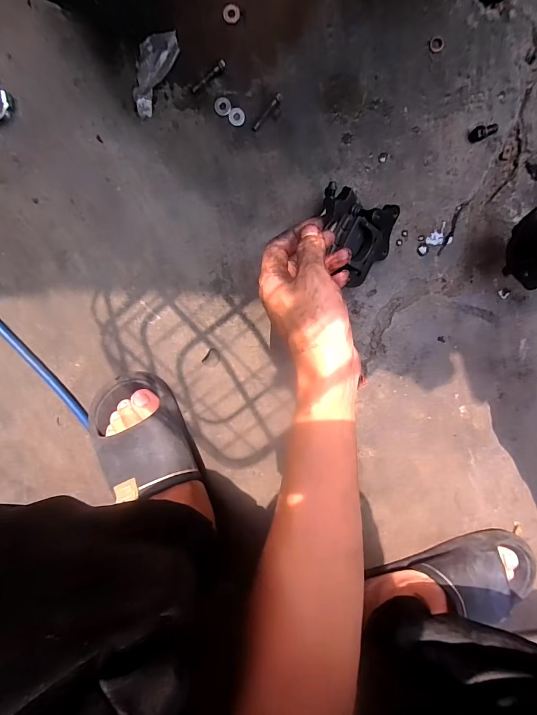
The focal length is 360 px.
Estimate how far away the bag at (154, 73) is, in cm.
40.0
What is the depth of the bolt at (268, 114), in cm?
40.7
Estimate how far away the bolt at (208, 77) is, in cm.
39.9
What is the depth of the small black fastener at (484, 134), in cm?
40.5
